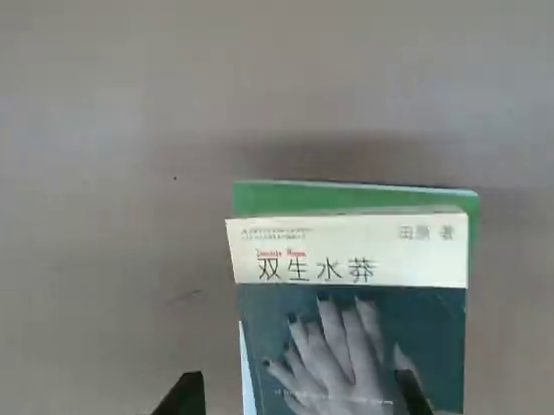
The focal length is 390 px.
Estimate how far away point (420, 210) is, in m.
0.252
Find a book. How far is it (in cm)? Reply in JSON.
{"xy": [377, 251], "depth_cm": 25.9}
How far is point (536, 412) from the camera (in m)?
0.331
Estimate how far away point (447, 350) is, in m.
0.270
